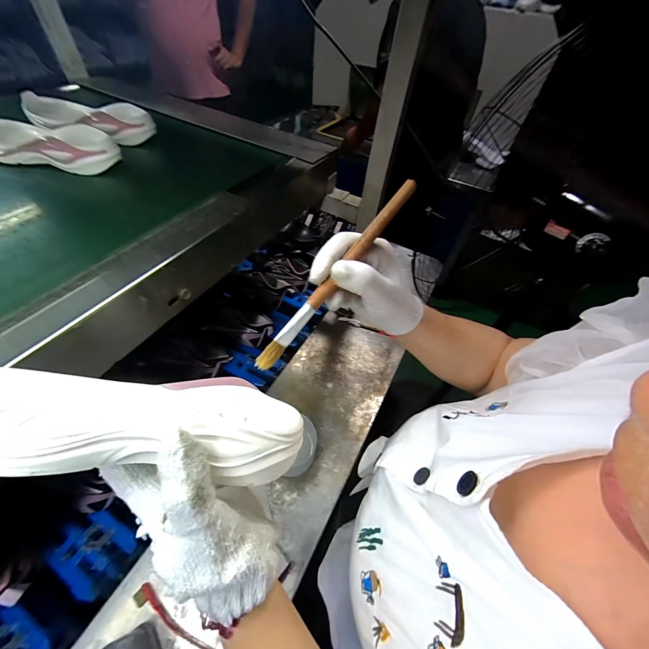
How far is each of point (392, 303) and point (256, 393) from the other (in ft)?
0.465

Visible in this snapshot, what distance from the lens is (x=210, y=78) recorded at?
1531mm

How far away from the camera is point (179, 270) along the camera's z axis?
348mm

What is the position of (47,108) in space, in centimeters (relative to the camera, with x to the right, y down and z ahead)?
(-52.7, -41.1, 54.4)

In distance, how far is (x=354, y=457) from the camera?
56.5 centimetres

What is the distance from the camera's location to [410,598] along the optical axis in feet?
0.629

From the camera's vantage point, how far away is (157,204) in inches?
18.84

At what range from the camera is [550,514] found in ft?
0.552

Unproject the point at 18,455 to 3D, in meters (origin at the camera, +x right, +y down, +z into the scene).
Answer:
(-0.155, 0.066, 0.145)

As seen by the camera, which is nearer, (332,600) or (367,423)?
(332,600)

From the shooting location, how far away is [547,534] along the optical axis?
0.163 m

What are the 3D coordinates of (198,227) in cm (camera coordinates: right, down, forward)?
(-16.5, -12.8, 37.5)

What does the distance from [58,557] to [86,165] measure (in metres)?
0.631

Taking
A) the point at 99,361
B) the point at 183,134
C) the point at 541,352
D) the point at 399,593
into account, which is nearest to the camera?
the point at 399,593

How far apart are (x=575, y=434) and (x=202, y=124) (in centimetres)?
77.7

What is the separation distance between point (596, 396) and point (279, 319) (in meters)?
0.749

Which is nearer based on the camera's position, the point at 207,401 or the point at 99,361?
the point at 207,401

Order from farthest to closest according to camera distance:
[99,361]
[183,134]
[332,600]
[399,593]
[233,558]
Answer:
[183,134], [99,361], [332,600], [399,593], [233,558]

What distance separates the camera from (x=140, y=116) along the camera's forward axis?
51.5 cm

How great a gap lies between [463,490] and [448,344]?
0.170m

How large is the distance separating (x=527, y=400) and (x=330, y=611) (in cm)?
37.5

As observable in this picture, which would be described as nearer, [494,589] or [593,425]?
[494,589]

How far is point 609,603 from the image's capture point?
0.130m
